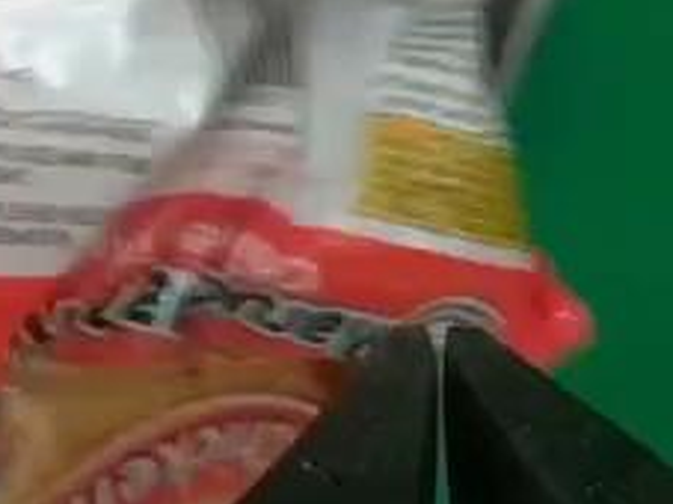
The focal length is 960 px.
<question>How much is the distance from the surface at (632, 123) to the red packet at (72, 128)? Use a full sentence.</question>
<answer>The actual distance between the surface at (632, 123) and the red packet at (72, 128) is close to 13.4 cm.</answer>
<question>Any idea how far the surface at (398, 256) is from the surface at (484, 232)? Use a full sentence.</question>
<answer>The surface at (484, 232) lies at a distance from the surface at (398, 256) of about 1.2 cm.</answer>
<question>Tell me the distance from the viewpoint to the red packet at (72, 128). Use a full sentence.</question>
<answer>The red packet at (72, 128) is at a depth of 10.8 cm.</answer>
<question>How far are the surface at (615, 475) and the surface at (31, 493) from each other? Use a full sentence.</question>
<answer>Taking depth into account, the surface at (615, 475) and the surface at (31, 493) are 7.7 cm apart.</answer>
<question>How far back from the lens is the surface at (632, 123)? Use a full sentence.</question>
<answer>From the look of it, the surface at (632, 123) is 20.3 cm from the camera.</answer>
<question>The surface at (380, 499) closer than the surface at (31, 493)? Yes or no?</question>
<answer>Yes</answer>
